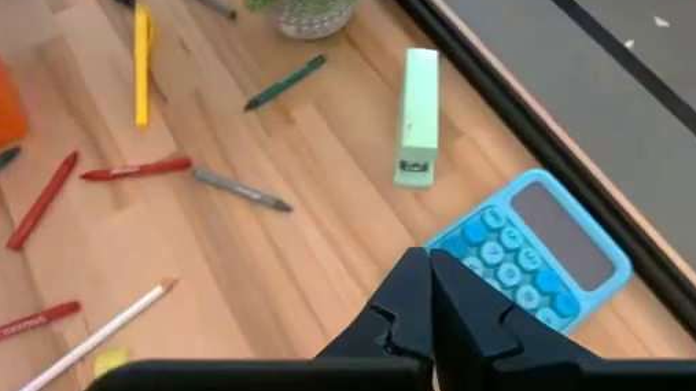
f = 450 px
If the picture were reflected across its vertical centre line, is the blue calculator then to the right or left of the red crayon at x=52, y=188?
left
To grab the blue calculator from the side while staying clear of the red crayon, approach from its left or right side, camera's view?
right
